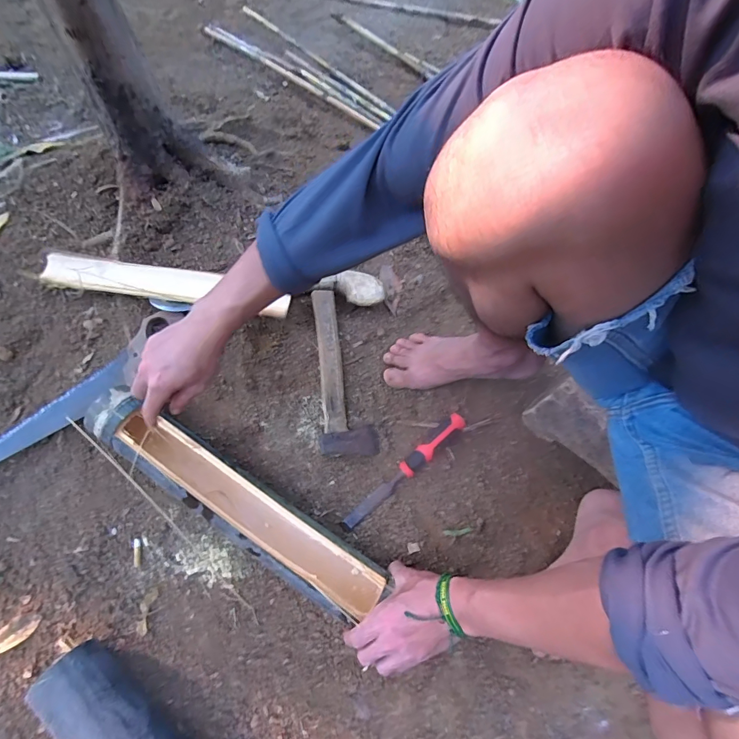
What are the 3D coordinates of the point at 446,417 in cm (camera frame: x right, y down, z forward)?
(11.9, 7.9, 64.9)

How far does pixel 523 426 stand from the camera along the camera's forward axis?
0.66 m

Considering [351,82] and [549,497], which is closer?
[549,497]

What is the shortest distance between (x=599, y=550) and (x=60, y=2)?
2.940 feet

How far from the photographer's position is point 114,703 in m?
0.41

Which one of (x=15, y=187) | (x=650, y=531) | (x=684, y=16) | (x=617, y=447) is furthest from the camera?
(x=15, y=187)

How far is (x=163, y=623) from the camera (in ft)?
1.63

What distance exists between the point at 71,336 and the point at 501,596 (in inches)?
27.42

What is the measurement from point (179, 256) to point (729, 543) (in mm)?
721

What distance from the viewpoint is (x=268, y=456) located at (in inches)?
23.29

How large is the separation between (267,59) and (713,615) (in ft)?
4.36

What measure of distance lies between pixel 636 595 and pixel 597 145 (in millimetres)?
267

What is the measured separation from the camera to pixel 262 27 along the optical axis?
115.1 cm

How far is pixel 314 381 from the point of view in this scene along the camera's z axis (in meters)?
0.63

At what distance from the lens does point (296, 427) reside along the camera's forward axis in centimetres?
60.5

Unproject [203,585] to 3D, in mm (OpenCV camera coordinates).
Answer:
(-227, 295, 517)

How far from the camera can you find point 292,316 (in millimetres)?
674

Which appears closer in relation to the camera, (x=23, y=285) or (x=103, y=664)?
(x=103, y=664)

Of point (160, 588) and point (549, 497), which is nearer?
point (160, 588)

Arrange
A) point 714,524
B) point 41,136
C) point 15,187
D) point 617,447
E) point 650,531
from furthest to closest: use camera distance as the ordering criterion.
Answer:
point 41,136
point 15,187
point 617,447
point 650,531
point 714,524

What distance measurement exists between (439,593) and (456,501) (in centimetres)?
17.8

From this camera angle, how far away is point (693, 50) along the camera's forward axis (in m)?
0.20

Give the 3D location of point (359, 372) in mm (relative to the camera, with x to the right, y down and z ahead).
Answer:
(-21, 7, 656)
